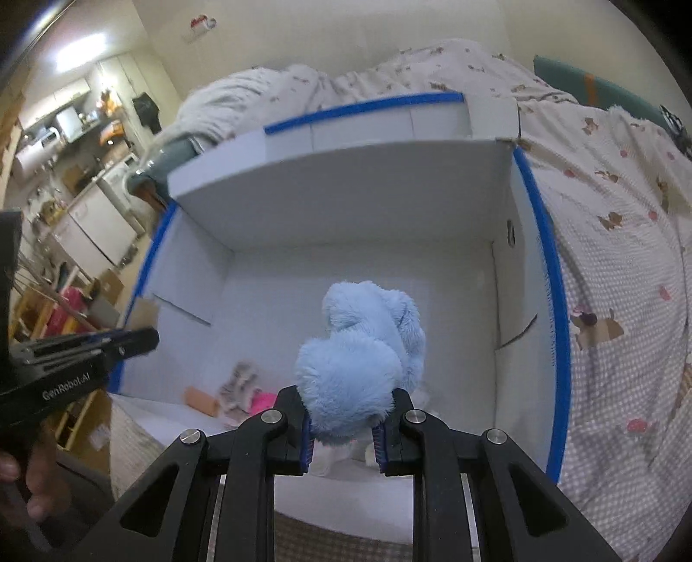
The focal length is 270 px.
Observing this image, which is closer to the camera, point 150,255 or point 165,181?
point 150,255

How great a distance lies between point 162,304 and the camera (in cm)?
24.0

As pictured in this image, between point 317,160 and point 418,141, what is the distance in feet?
0.258

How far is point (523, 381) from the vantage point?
0.430ft

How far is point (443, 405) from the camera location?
0.196 meters

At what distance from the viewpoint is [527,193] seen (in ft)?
0.398

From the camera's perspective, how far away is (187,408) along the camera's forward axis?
0.813 ft

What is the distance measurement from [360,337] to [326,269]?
192mm

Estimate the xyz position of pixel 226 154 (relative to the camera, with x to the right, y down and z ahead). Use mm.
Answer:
(-172, -212, 319)

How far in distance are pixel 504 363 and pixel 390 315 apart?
0.414ft

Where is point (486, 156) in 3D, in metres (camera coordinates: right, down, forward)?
(0.101, -0.102, 0.149)

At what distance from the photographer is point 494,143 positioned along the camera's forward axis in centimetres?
13.7

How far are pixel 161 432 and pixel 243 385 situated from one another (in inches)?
4.08

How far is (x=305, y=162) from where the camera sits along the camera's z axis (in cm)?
19.0

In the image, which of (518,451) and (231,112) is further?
(231,112)

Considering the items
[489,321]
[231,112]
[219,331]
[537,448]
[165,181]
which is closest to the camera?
[537,448]

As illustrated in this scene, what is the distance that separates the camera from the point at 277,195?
22.9 cm

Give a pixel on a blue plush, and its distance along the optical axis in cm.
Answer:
[363, 346], 9.8 cm
